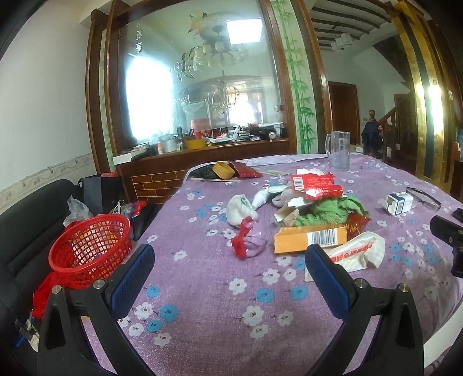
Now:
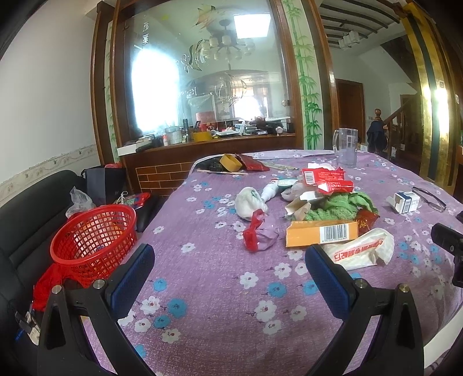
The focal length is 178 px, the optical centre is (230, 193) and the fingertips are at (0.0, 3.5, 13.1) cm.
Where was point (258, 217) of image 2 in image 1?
[247, 225]
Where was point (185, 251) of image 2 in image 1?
[177, 259]
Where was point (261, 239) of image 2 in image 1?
[250, 246]
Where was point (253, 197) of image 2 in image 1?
[243, 205]
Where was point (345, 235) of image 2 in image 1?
[334, 240]
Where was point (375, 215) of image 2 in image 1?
[365, 218]
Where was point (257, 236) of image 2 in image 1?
[245, 243]
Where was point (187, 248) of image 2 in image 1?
[179, 256]
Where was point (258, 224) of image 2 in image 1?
[246, 232]
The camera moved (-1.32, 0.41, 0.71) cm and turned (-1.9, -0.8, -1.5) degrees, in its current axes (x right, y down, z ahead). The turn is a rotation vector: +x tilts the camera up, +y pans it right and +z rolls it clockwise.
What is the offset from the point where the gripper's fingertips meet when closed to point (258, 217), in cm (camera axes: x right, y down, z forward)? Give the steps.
Same point in image 1: (247, 225)
Lens distortion: small
Without the rotation = (247, 225) rotated by (1.9, 0.8, 1.5) degrees = (249, 219)
Shift in x = 249 - 258 = -9 px, too small to triangulate
Estimated depth: about 25.5 cm
Right of the camera: about 4.2 cm
Down from the camera: about 3.6 cm
Offset = (right, down, depth) - fingertips = (4.2, 3.6, 25.5) - (0.0, 3.5, 13.1) = (4.2, 0.1, 12.4) cm
Would closing now pinch that exact spot? no
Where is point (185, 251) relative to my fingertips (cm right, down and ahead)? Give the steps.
Same point in image 1: (177, 259)
Lens distortion: small
Without the rotation = (177, 259) rotated by (1.9, 0.8, 1.5) degrees = (179, 251)
Shift in x = 179 - 185 = -6 px, too small to triangulate
Estimated depth: about 25.5 cm
Right of the camera: about -6.8 cm
Down from the camera: about 8.9 cm
Offset = (right, down, depth) - fingertips = (-6.8, 8.9, 25.5) - (0.0, 3.5, 13.1) = (-6.8, 5.4, 12.4) cm
Would closing now pinch that exact spot? no
